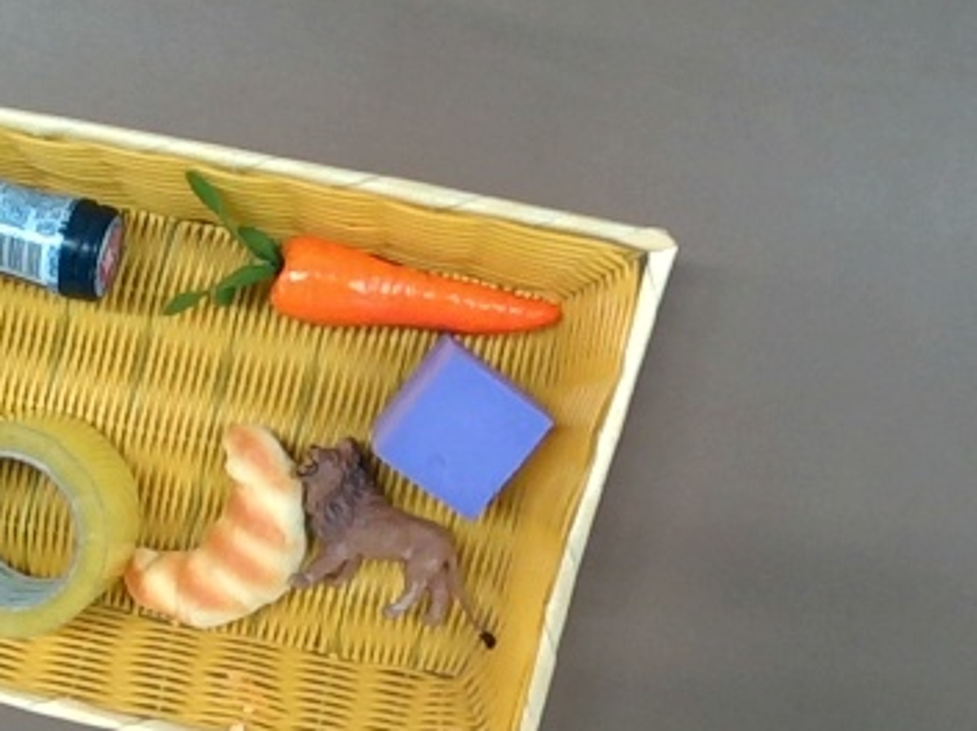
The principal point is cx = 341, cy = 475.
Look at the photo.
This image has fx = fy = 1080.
Where is the tape located with respect to the camera? Answer as x, y, z in centimetres, with axes x right, y down, z forward.
-17.7, 2.9, 59.5
how far is the toy carrot from the camera along each axis (x right, y down, z forward)? give three numbers in centimetres.
3.3, -8.7, 52.8
in camera coordinates (x right, y down, z forward), what is the position of the small dark jar? use centimetres.
-14.8, -11.4, 50.6
Measured from the camera, what are the coordinates of the brown toy animal along x right, y down, z forward? Please use centimetres.
1.9, 3.0, 55.3
Please provide the camera-relative position of the toy croissant as an (x, y, z) triple in centimetres, using the convention x right, y down, z forward.
-5.9, 3.9, 56.3
